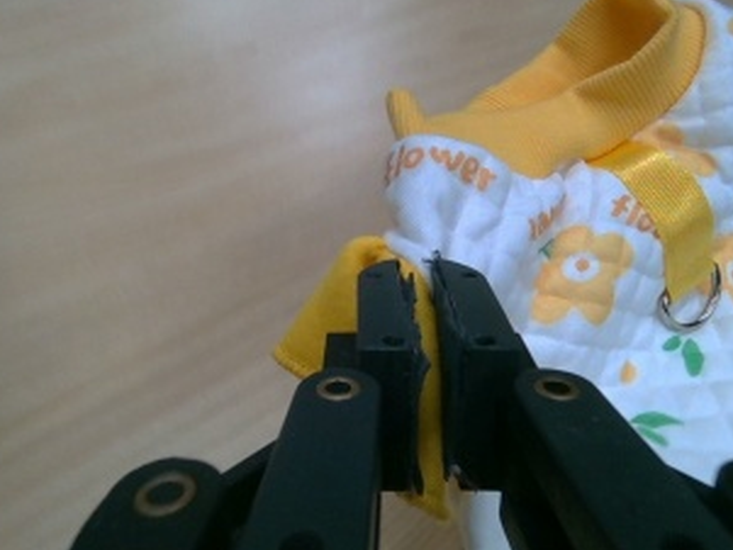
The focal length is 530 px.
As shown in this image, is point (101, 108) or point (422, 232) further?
point (101, 108)

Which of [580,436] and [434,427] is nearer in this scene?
[580,436]

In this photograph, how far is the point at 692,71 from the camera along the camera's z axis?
15.8 centimetres

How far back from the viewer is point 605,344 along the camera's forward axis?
0.148 meters

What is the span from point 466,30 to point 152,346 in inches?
10.79

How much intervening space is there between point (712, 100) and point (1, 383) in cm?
24.6

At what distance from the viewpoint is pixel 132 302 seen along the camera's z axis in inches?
8.00

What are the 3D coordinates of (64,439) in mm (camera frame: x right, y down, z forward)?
(-98, 54, 170)

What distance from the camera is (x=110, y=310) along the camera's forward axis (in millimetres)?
201

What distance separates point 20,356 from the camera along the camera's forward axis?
7.35 inches

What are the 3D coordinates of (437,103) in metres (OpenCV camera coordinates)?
(0.039, -0.094, 0.291)

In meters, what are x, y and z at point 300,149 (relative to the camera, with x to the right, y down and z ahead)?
(-0.033, -0.062, 0.261)

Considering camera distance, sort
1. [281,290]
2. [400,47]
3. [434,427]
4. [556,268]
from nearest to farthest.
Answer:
1. [434,427]
2. [556,268]
3. [281,290]
4. [400,47]

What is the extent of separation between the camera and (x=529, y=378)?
2.87 inches

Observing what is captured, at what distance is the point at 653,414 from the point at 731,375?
1.53 inches

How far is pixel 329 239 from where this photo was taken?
0.228 meters

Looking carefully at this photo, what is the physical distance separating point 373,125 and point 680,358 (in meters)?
0.180

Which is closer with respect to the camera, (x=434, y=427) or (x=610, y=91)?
(x=434, y=427)

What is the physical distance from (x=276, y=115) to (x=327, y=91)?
0.114 feet

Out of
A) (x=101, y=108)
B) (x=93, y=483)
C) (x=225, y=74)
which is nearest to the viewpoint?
(x=93, y=483)

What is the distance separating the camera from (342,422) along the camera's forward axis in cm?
6.5

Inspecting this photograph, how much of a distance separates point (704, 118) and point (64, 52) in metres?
0.321

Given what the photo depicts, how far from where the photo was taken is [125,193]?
0.237 metres
